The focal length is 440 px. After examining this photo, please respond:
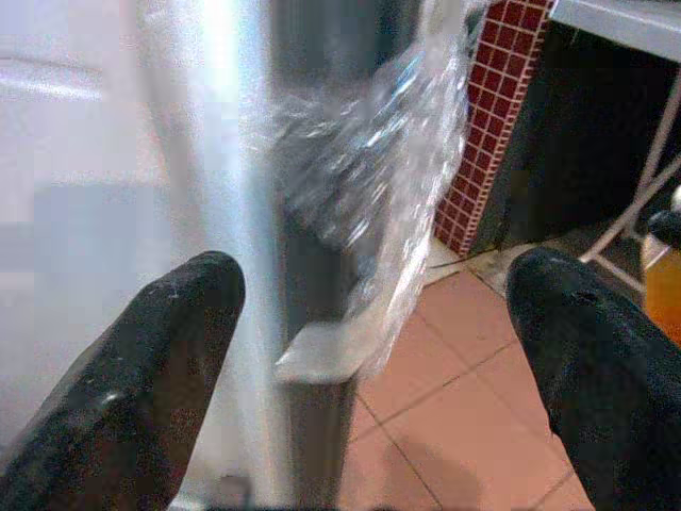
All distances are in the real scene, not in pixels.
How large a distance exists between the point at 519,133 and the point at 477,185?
0.522ft

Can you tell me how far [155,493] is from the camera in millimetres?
66

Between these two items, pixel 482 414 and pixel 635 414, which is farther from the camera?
pixel 482 414

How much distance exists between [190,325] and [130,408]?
0.71 inches

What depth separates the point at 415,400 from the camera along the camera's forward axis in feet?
3.045

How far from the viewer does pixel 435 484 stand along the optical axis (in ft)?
2.706

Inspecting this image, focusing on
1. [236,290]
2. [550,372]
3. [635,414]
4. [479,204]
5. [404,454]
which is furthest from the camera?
[479,204]

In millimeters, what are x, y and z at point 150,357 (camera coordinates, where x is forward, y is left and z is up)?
(62, 27, -15)

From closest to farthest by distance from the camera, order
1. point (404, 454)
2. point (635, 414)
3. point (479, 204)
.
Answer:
point (635, 414), point (404, 454), point (479, 204)

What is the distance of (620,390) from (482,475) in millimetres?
907

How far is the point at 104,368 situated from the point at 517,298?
0.262 feet

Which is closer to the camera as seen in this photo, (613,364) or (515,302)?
(613,364)

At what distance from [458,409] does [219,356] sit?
923 millimetres

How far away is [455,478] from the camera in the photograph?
32.82 inches

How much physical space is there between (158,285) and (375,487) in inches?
33.89

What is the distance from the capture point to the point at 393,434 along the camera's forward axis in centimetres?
88.0

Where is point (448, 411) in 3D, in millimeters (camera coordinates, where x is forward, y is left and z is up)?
(916, -225, -330)

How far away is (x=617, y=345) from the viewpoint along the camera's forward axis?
0.213ft

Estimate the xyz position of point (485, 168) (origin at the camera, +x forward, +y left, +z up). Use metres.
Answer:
(1.063, -0.351, 0.211)

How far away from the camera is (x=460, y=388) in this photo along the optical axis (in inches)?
37.44

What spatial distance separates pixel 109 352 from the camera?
0.062 m

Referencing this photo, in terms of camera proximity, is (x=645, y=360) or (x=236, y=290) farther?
(x=236, y=290)

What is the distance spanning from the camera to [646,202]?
3.422 feet
